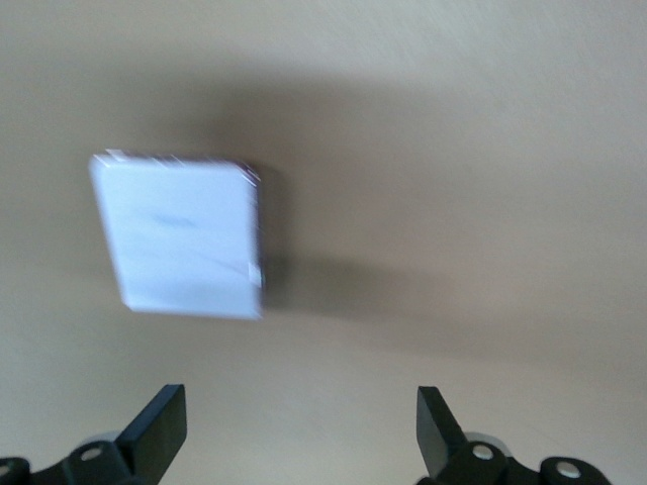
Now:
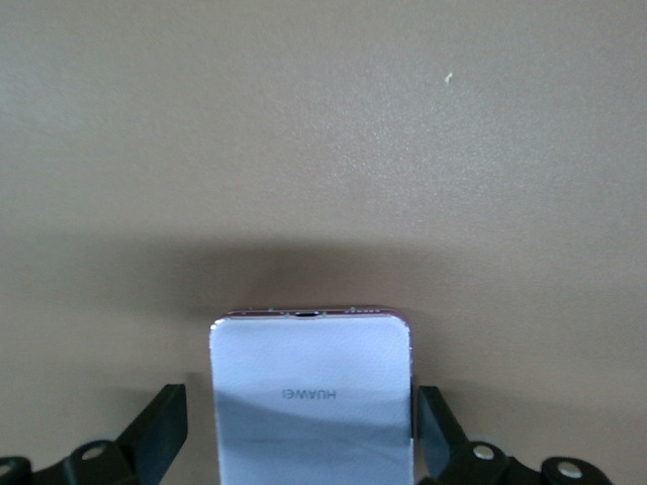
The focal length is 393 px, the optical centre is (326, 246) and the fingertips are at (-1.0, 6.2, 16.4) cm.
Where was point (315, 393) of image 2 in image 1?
[179, 221]
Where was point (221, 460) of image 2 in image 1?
[119, 263]
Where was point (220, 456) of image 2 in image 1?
[117, 259]
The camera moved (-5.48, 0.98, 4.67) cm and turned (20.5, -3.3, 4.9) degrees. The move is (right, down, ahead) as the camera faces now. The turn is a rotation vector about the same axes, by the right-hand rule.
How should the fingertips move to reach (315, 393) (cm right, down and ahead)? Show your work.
Match in image 1: (179, 221)
Lens distortion: small
With the camera's turn undone = (179, 221) rotated by (-20.5, 3.3, -4.9) degrees = (203, 376)
Disparity in x = 203 - 315 = -112 px
Pixels from centre = 203 - 326 = -123 px
Depth = (focal length * move right - pixels from centre * move ahead) / disparity = (393 * (-5.48) - (-123) * 4.67) / (-112) = (-2153.64 - (-574.41)) / (-112) = -1579.23 / (-112) = 14.1 cm
Right of the camera = (x - centre x) * depth / focal length = (315 - 326) * 14.1 / 393 = -0.4 cm
Down from the camera = (y - centre y) * depth / focal length = (393 - 246) * 14.1 / 393 = 5.3 cm
Offset = (right, down, depth) - fingertips = (-0.4, 5.3, 14.1) - (-1.0, 6.2, 16.4) = (0.6, -0.9, -2.3) cm
If I closed now, would that point be between the fingertips? maybe
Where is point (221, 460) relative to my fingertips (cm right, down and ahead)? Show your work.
Match in image 1: (119, 263)
Lens distortion: small
With the camera's turn undone = (119, 263) rotated by (-20.5, 3.3, -4.9) degrees = (138, 428)
Disparity in x = 138 - 221 = -83 px
Pixels from centre = 138 - 326 = -188 px
Depth = (focal length * move right - pixels from centre * move ahead) / disparity = (393 * (-5.48) - (-188) * 4.67) / (-83) = (-2153.64 - (-877.96)) / (-83) = -1275.68 / (-83) = 15.4 cm
Right of the camera = (x - centre x) * depth / focal length = (221 - 326) * 15.4 / 393 = -4.1 cm
Down from the camera = (y - centre y) * depth / focal length = (460 - 246) * 15.4 / 393 = 8.4 cm
Offset = (right, down, depth) - fingertips = (-4.1, 8.4, 15.4) - (-1.0, 6.2, 16.4) = (-3.1, 2.2, -1.0) cm
If I closed now, would that point be between the fingertips? no
